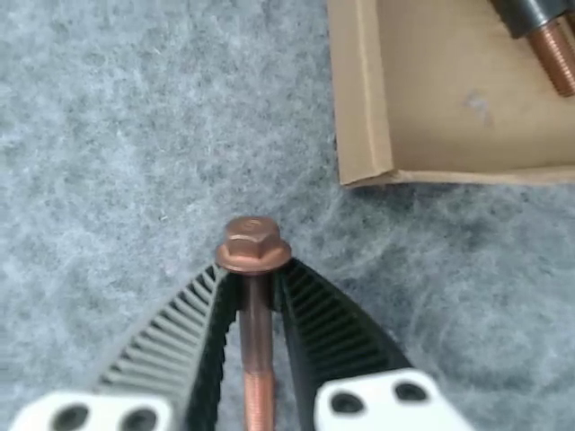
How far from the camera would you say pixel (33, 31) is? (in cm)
13.9 cm.

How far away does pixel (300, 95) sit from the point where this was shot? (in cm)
14.8 cm.

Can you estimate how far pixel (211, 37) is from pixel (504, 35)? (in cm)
11.2 cm.

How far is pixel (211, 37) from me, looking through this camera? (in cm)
14.7 cm.

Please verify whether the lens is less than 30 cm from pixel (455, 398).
Yep.

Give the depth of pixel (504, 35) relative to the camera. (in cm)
15.8 cm.

